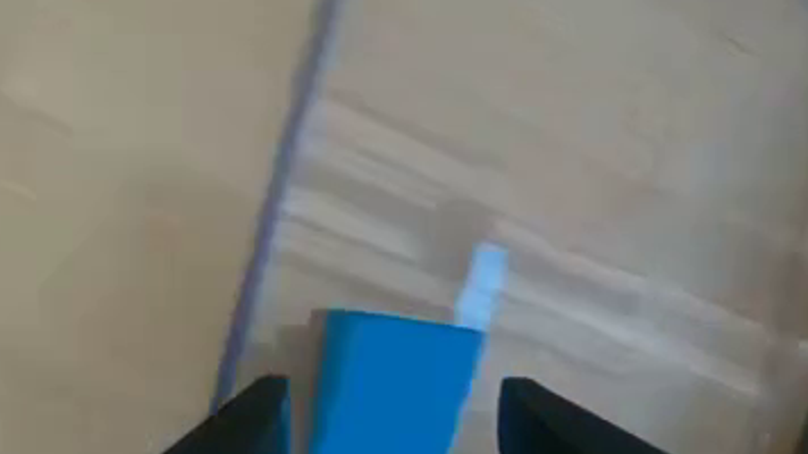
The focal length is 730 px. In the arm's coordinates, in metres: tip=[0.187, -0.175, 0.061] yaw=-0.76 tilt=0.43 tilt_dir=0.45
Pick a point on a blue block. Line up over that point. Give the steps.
Blue block: pixel (396, 375)
Spot straight below the gripper: (343, 395)
Gap right in the picture ≈ 0.011 m
Gap up in the picture ≈ 0.003 m
Picture right, in the arm's axes = (cos(yaw), sin(yaw)) = (cos(-0.76), sin(-0.76)) = (0.725, -0.689)
Picture up, in the arm's axes = (-sin(yaw), cos(yaw)) = (0.689, 0.725)
Move = gap right * picture right + gap up * picture up = 0.011 * (0.725, -0.689) + 0.003 * (0.689, 0.725) = (0.010, -0.005) m
Goal = tip + move = (0.187, -0.175) + (0.010, -0.005) = (0.197, -0.180) m
Distance to move = sqrt(0.010^2 + (-0.005)^2) = 0.011 m
Already lined up (within 0.02 m)? 0.011 < 0.02, so yes
